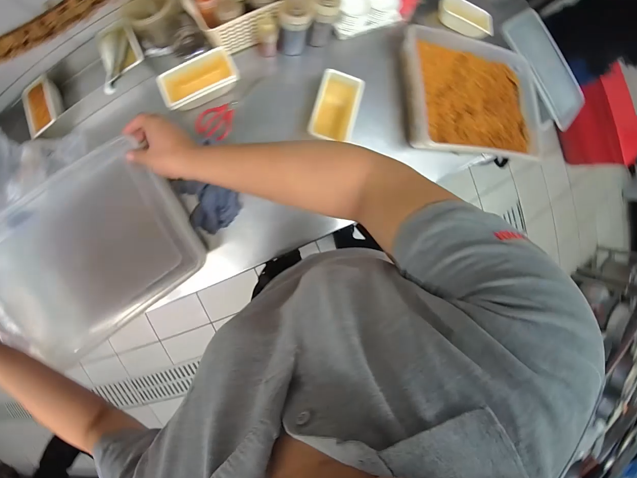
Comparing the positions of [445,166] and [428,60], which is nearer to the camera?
[428,60]

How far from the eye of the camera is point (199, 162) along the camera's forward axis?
34.3cm

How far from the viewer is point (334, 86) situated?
0.59 m

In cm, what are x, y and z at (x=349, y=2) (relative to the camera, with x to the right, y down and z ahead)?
(8.8, -46.8, 50.2)

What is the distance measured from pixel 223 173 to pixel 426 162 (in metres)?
0.49

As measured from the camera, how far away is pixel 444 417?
14.5cm

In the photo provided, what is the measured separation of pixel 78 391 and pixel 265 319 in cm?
31.9

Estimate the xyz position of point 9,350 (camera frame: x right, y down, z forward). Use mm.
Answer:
(-407, 169, 250)

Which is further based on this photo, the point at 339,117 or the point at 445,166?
the point at 445,166

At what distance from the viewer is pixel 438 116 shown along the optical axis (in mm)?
627

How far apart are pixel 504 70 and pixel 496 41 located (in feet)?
0.53

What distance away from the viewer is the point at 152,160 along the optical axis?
356mm

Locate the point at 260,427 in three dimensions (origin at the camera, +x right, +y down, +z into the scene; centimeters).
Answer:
(-3.2, 12.3, 17.6)

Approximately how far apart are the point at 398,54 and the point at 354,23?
122 mm

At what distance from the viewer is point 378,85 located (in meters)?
0.66

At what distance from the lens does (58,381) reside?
29.5cm

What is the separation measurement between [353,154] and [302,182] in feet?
0.20

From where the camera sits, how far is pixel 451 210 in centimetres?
23.8

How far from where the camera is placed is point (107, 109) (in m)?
0.57

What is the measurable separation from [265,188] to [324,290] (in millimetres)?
137
